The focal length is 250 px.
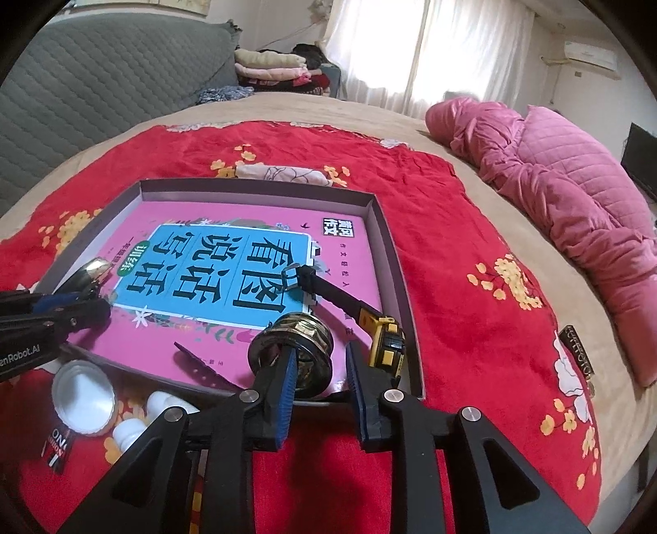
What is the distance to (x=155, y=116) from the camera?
71.7 cm

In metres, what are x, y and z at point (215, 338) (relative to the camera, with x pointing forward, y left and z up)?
(0.152, 0.070, -0.037)

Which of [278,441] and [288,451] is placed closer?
[278,441]

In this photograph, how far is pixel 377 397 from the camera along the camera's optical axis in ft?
0.250

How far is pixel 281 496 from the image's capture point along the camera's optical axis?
97 millimetres

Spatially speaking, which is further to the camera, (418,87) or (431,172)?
(418,87)

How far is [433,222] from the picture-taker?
0.317m

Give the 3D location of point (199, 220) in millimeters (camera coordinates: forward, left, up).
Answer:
(241, 132, 66)

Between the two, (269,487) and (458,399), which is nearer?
(269,487)

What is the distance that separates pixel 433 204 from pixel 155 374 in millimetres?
394

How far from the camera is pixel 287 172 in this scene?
320 millimetres

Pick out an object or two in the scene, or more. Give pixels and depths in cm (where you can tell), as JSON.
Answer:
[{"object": "grey shallow box", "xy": [394, 263], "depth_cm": 19.1}, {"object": "pink quilt", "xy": [575, 197]}, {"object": "wristwatch", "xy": [304, 349], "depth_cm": 11.7}, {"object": "pink book", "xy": [263, 214], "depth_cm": 26.1}, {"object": "white round lid", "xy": [84, 397]}]

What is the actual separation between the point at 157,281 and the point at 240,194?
0.462 ft

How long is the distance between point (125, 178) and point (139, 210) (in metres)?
0.135

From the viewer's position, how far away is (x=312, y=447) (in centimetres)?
12.0

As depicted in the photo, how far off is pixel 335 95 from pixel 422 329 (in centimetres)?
267.8

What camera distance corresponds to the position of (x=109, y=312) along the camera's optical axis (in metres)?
0.137

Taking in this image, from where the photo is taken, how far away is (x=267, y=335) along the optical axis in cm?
12.0
